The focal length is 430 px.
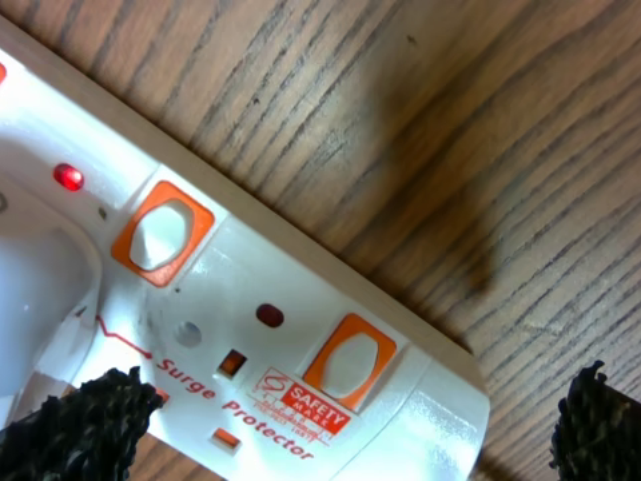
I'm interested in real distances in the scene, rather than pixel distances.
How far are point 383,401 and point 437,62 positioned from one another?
85 mm

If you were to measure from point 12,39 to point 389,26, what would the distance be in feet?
0.292

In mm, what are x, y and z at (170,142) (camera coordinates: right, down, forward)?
(-38, -25, 115)

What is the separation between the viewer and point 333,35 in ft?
0.345

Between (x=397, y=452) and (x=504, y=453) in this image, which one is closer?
(x=397, y=452)

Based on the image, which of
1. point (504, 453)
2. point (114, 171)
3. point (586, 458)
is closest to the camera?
point (586, 458)

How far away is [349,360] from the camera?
10.8 centimetres

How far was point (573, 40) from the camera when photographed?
0.097 m

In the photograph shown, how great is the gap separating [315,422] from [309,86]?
0.283 ft

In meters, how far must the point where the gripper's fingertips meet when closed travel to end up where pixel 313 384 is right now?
0.018

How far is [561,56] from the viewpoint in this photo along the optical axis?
0.322 feet

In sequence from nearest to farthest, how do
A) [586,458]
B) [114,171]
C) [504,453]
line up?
1. [586,458]
2. [114,171]
3. [504,453]

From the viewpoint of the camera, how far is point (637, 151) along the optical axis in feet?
0.335

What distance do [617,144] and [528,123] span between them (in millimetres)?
23

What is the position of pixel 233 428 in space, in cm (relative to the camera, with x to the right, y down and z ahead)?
(-2.3, 5.0, 11.7)

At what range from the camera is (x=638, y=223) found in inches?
4.24

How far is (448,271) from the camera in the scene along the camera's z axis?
0.394ft

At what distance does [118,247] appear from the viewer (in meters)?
0.104

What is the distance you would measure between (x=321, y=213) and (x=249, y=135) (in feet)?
0.092

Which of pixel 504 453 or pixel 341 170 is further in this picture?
pixel 504 453

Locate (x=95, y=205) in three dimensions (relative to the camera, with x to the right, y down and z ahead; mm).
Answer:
(-51, -8, 102)

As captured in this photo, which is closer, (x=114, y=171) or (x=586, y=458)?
(x=586, y=458)

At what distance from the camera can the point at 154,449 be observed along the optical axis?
159 millimetres

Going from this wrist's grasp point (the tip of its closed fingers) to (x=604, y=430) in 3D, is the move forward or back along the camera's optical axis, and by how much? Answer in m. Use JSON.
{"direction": "back", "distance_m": 0.018}

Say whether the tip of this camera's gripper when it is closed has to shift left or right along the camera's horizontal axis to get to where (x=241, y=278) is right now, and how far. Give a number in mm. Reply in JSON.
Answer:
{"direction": "left", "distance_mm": 26}

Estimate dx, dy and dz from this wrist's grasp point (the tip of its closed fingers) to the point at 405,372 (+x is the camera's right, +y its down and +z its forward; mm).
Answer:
(14, -1, 14)

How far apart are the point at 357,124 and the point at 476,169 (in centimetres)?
3.3
